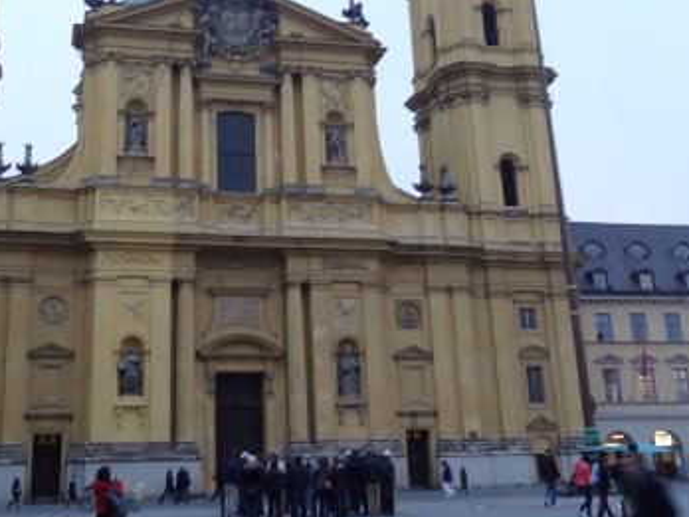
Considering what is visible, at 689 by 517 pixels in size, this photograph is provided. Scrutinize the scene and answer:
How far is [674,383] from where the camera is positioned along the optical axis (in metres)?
49.5

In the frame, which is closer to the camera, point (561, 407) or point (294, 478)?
point (294, 478)

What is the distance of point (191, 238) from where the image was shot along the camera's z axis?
33.8 meters

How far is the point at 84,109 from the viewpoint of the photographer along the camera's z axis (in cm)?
3541

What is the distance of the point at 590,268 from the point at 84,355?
29181mm

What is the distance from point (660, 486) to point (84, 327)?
27289 millimetres

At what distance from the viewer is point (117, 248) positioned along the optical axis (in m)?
32.9

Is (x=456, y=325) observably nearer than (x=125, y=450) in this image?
No

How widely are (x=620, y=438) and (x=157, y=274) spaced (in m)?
25.5

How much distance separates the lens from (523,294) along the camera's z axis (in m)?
39.2

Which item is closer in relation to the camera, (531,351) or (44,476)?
(44,476)

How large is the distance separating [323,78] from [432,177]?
875 centimetres

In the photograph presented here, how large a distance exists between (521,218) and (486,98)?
547 cm

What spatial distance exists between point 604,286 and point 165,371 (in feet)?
89.6

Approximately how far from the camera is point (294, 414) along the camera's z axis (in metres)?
34.0

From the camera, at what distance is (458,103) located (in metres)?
41.0

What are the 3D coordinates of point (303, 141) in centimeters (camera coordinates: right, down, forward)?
(-158, -456, 3667)

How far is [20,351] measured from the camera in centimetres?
3193

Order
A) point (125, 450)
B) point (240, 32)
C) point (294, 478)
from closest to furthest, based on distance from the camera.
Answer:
point (294, 478), point (125, 450), point (240, 32)

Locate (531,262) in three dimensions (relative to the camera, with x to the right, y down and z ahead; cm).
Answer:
(752, 11, 3937)

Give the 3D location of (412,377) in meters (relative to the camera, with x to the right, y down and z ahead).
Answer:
(2.53, 4.45, 36.70)

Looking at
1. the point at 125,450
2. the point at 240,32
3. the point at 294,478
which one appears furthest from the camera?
the point at 240,32

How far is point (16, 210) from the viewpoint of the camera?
32938mm
